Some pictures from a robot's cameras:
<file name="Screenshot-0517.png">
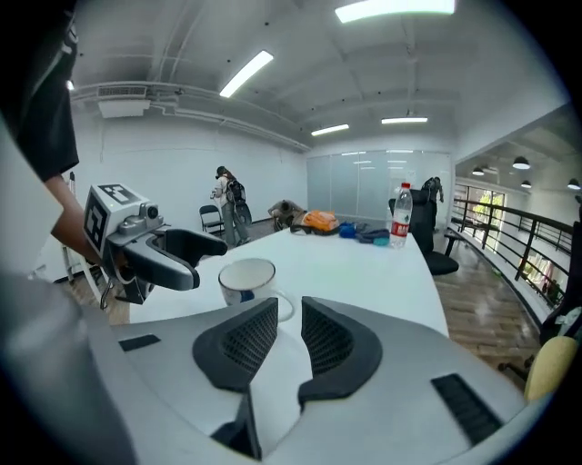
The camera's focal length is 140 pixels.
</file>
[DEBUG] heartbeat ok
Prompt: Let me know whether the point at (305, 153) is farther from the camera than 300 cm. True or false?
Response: True.

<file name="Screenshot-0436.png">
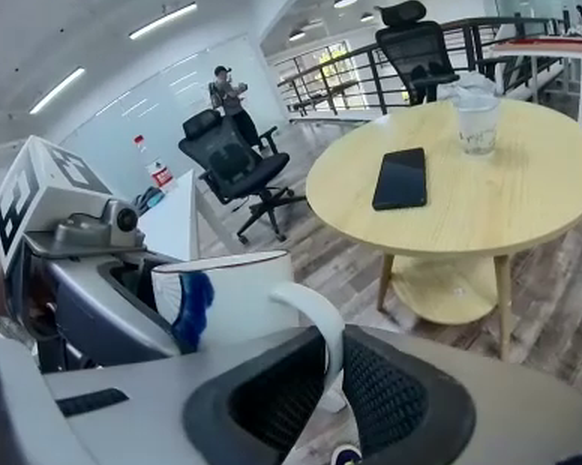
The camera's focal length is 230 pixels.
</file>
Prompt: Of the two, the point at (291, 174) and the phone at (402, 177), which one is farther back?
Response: point at (291, 174)

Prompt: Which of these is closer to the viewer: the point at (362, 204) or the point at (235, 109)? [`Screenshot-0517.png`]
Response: point at (235, 109)

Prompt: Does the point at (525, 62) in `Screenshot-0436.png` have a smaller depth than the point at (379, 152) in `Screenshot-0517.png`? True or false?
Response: True.

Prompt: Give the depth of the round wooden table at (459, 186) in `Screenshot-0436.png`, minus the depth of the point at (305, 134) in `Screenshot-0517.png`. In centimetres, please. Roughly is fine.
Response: -491

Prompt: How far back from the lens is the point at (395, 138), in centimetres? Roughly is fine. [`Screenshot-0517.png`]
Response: 347

